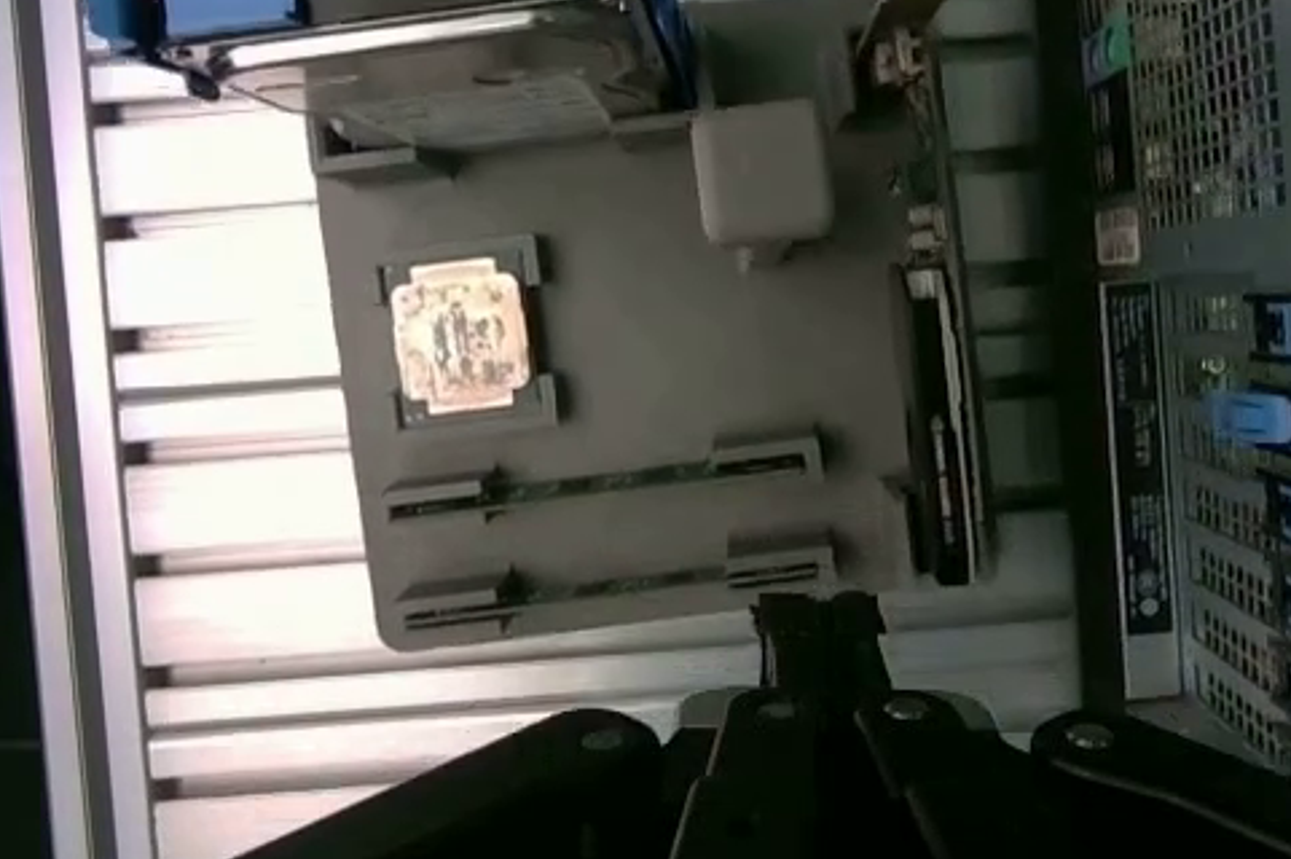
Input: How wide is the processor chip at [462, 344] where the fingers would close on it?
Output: My estimate is 4.5 centimetres.
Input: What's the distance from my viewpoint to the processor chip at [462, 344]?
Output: 34.9 centimetres from the camera.
